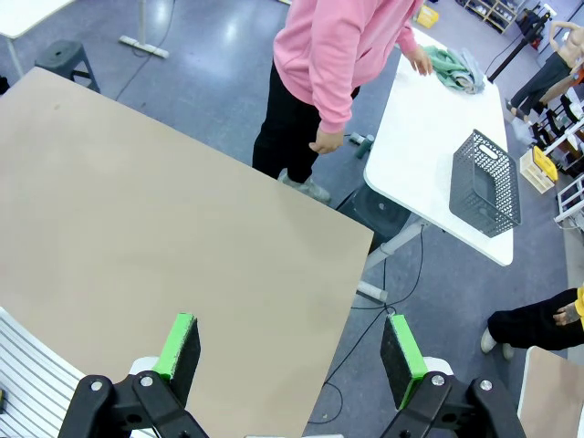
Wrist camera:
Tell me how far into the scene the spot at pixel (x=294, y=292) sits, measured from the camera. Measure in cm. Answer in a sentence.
From the lens, the spot at pixel (x=294, y=292) is about 69.7cm away.
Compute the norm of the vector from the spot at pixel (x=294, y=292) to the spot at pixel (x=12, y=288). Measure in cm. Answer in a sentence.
A string stretched from the spot at pixel (x=294, y=292) to the spot at pixel (x=12, y=288) would measure 63.4cm.
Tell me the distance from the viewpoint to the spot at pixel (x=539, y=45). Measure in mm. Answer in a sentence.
The z-distance from the camera to the spot at pixel (x=539, y=45) is 4475mm.
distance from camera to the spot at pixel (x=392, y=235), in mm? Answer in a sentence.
The z-distance from the camera to the spot at pixel (x=392, y=235) is 1406mm.
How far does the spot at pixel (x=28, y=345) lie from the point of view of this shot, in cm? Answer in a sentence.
Relative to the camera, the spot at pixel (x=28, y=345) sits at a depth of 58.1cm.
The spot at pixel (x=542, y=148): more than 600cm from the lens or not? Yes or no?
No.
